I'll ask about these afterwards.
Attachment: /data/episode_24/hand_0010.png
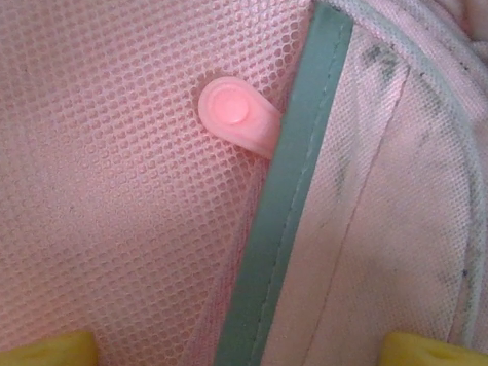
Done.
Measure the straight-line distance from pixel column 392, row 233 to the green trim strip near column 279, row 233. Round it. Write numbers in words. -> three centimetres
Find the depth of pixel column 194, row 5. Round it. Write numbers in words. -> nine centimetres
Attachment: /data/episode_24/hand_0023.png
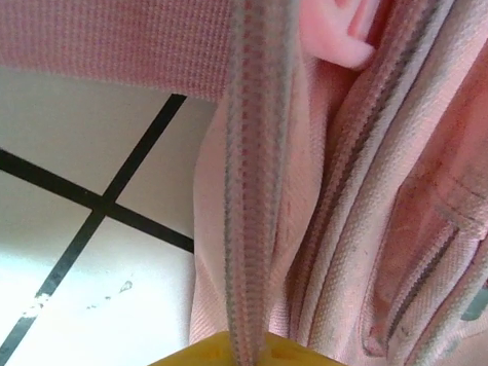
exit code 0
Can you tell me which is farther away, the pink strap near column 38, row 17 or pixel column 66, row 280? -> pixel column 66, row 280
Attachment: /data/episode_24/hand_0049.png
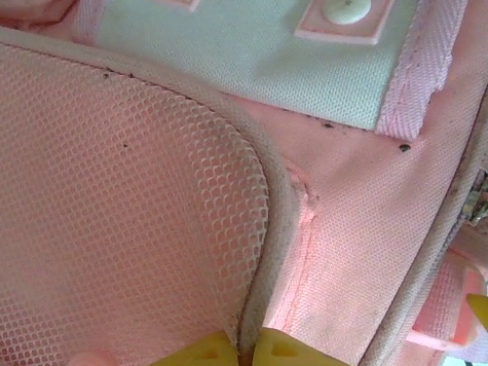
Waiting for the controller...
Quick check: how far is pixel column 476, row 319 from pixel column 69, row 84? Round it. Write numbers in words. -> fifteen centimetres
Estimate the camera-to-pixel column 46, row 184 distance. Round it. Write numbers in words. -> ten centimetres
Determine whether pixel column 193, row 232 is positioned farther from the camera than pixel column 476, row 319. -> nope
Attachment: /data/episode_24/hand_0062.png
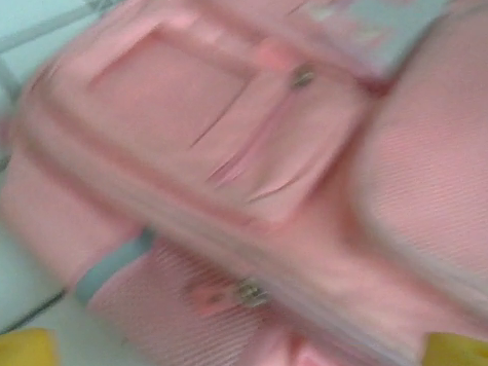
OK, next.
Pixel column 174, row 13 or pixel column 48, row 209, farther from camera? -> pixel column 174, row 13
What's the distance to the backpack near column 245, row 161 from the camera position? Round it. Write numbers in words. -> twenty-one centimetres
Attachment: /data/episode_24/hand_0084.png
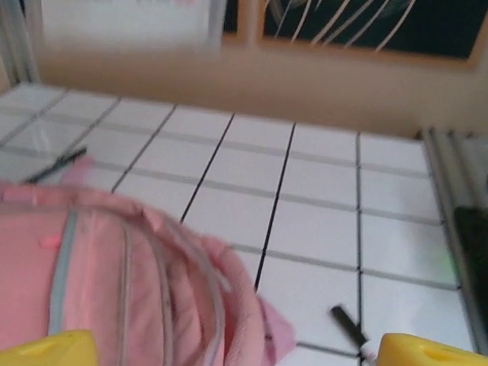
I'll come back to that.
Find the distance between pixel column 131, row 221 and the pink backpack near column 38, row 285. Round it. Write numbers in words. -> ten centimetres
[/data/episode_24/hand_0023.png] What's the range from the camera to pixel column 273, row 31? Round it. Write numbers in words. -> seven centimetres
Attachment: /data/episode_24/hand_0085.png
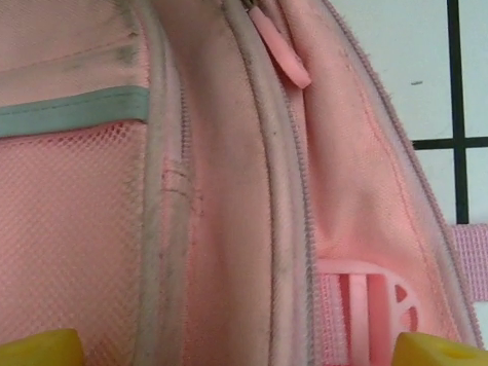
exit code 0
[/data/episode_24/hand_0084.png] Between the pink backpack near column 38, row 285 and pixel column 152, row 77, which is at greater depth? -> pixel column 152, row 77
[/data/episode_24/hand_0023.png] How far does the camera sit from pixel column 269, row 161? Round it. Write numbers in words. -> seven centimetres
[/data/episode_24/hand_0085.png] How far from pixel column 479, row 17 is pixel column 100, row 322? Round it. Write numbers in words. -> seventeen centimetres
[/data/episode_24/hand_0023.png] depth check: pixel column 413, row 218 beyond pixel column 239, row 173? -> yep
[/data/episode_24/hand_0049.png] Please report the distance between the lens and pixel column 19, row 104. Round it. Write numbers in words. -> ten centimetres
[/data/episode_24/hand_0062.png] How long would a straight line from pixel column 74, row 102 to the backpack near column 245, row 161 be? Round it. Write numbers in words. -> ten centimetres
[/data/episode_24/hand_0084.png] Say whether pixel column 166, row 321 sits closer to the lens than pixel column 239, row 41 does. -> yep
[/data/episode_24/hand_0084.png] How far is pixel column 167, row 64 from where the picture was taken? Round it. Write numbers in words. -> seventy-one centimetres
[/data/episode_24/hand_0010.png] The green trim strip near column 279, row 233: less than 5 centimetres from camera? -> nope
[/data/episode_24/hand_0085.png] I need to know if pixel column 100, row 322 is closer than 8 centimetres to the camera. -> nope
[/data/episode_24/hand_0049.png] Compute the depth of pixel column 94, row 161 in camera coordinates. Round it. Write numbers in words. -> ten centimetres
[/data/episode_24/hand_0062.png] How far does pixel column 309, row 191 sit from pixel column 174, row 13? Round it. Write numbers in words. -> fifteen centimetres
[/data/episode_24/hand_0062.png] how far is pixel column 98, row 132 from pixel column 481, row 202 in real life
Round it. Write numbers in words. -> nineteen centimetres
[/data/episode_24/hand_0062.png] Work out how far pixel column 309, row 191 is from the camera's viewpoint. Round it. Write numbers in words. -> twenty centimetres
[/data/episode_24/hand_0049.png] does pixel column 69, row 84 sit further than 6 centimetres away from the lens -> yep
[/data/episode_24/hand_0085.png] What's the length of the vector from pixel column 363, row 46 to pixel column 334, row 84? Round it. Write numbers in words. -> six centimetres
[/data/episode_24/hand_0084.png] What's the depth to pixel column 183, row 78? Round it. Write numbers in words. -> seventy-two centimetres
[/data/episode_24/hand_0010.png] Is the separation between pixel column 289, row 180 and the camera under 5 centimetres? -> nope
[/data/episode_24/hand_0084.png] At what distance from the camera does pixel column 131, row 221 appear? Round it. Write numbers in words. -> thirty-seven centimetres
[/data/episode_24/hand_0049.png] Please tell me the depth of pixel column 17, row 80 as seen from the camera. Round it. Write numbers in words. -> ten centimetres
